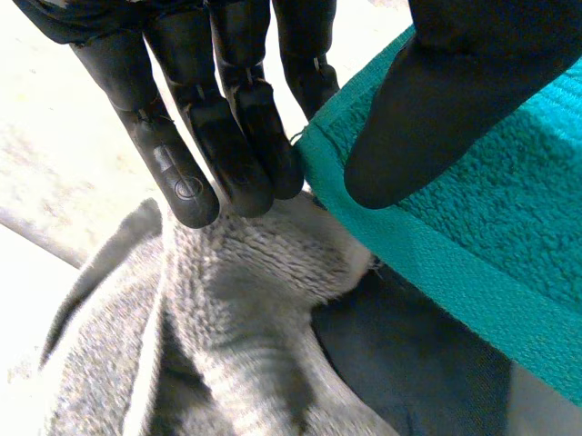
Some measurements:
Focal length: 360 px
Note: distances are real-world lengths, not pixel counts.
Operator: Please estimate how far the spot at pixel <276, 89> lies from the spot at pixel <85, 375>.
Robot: 45.6 cm
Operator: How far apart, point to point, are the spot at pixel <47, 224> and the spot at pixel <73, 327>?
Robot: The distance is about 41.8 cm.
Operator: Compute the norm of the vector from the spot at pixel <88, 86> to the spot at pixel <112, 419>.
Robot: About 48.8 cm.
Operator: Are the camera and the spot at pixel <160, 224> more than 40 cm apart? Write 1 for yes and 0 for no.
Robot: 0
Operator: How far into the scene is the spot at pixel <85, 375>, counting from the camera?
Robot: It's roughly 15.5 cm from the lens.
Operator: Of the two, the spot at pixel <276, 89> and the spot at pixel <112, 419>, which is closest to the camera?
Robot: Should be the spot at pixel <112, 419>.
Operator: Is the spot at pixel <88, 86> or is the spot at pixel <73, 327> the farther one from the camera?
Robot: The spot at pixel <88, 86> lies farther out.
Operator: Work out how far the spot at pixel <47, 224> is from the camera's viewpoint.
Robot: Looks like 52.9 cm.
